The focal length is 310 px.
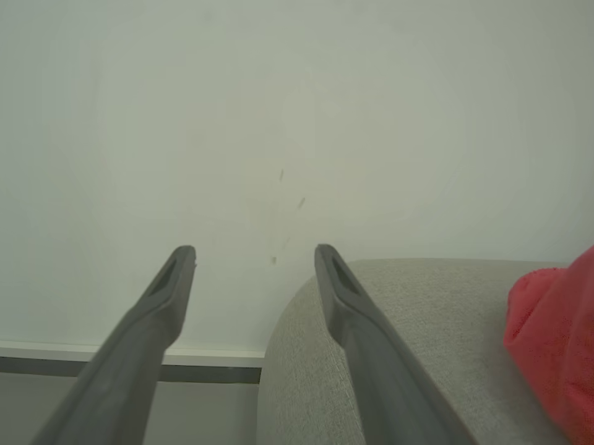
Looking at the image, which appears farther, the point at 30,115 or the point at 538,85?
the point at 538,85

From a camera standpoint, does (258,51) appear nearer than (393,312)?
No

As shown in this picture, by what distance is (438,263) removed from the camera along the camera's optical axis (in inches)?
11.73

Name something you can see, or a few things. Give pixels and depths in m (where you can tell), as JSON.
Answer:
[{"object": "plain red garment", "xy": [593, 334], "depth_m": 0.116}, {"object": "sofa", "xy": [414, 346]}]

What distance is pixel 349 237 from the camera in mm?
431

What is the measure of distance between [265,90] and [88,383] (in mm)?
354

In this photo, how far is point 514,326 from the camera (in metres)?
0.167

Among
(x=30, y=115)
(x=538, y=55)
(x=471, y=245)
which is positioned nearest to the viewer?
(x=30, y=115)

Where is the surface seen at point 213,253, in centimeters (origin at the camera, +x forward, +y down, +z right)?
(41.0, 4.3, -11.7)

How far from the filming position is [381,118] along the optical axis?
386mm

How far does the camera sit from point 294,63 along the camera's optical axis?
1.152ft

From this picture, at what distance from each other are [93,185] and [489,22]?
0.505 m

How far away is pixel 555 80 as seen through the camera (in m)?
0.399

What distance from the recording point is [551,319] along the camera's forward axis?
140 mm

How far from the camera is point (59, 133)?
13.10 inches

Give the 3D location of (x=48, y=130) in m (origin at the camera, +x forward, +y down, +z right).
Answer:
(0.330, -0.111, -0.294)

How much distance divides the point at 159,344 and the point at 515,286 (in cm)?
21.5

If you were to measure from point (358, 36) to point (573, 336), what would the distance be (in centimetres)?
34.3
